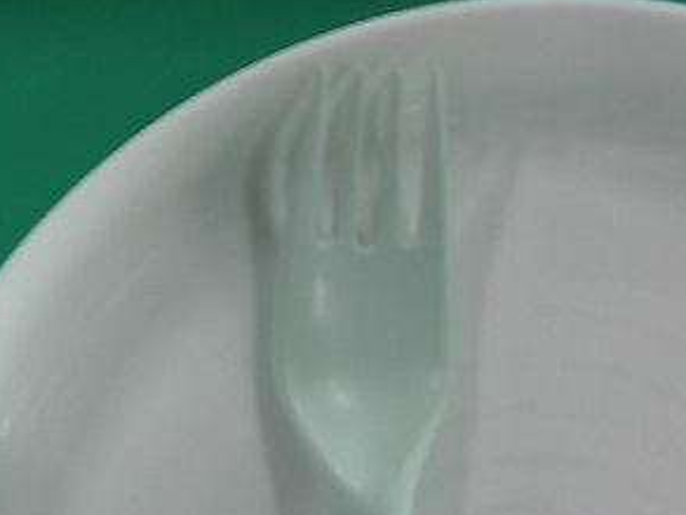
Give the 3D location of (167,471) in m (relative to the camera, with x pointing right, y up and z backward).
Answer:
(-0.025, -0.030, -0.154)

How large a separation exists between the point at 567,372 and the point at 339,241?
0.038 m

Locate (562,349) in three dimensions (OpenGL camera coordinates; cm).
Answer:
(3.1, -1.3, -16.1)

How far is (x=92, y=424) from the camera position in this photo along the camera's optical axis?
15.2 centimetres

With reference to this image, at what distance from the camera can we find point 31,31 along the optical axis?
0.160 m

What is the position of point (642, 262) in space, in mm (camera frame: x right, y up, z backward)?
(43, -1, -163)

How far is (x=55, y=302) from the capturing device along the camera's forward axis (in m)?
0.145

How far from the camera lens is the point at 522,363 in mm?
160

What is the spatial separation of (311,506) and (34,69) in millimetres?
76

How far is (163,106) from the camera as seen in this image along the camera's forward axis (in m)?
0.162

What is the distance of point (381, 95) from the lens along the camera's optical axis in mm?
151

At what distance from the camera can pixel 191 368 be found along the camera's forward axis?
154 millimetres

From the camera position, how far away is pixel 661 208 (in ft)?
0.531

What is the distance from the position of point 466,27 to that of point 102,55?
0.054 metres

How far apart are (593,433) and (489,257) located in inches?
1.16

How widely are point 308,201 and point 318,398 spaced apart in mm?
28

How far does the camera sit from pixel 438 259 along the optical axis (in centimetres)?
15.7

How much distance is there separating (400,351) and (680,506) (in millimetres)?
47
